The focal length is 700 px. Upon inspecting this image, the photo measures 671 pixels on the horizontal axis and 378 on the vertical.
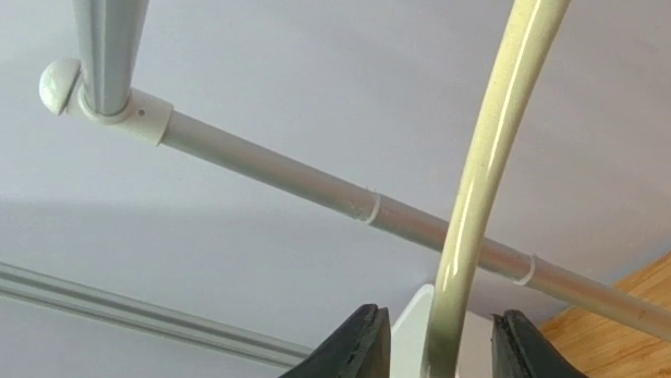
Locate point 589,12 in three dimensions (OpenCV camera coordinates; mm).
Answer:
(187, -130, 503)

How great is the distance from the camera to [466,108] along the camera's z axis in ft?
1.966

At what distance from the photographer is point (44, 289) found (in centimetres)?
94.8

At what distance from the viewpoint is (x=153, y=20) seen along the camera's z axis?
0.569 m

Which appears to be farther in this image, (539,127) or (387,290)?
(387,290)

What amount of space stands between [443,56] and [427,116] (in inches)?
2.78

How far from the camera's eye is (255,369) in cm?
103.0

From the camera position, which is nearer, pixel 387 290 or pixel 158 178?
pixel 158 178

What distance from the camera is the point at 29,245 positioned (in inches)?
35.03

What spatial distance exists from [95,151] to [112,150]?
1.8 cm

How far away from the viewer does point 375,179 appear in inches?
27.13

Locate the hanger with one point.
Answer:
(471, 210)

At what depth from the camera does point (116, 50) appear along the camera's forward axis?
0.244 meters

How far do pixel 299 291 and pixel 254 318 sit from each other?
0.112 metres

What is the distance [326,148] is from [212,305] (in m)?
0.387

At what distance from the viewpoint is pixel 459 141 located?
0.631 metres

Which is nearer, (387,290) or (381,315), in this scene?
(381,315)

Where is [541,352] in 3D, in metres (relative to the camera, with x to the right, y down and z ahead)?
(0.033, 0.026, 0.109)
